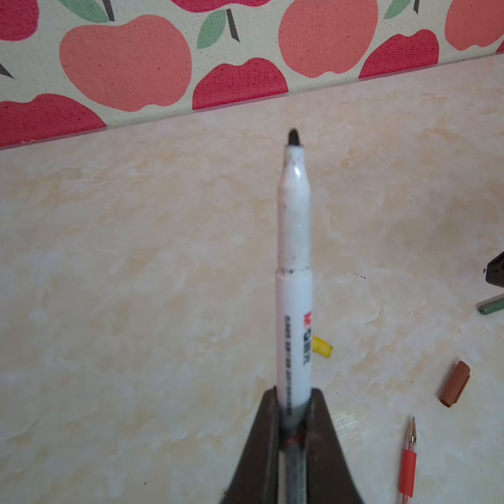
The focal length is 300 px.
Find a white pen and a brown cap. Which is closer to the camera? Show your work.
White pen: at (292, 191), depth ≈ 7.3 cm
Brown cap: at (457, 380), depth ≈ 28.3 cm
Comparison: 7.3 < 28.3
Closer: white pen
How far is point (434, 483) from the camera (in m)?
0.249
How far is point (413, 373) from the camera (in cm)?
29.4
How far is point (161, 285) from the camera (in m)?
0.345
